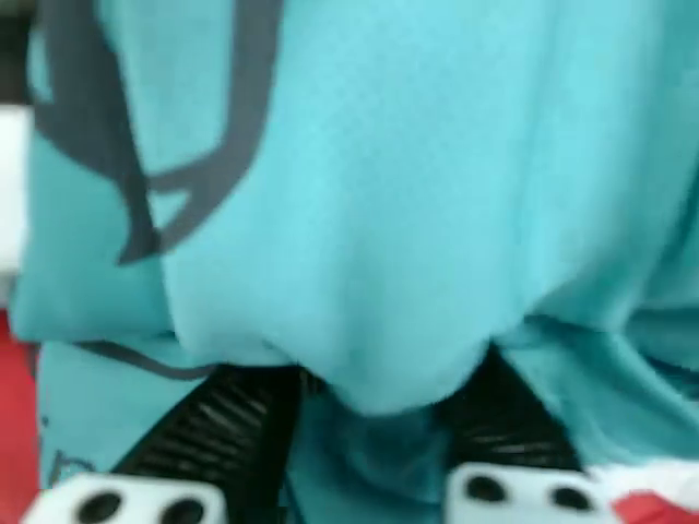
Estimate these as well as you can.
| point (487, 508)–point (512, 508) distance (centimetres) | 0.4 |
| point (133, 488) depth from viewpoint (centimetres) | 7.3 |
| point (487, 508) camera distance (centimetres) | 7.2 |
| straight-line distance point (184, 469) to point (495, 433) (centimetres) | 5.4 |
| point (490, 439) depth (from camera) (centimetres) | 8.7 |
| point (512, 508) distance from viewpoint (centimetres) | 7.2 |
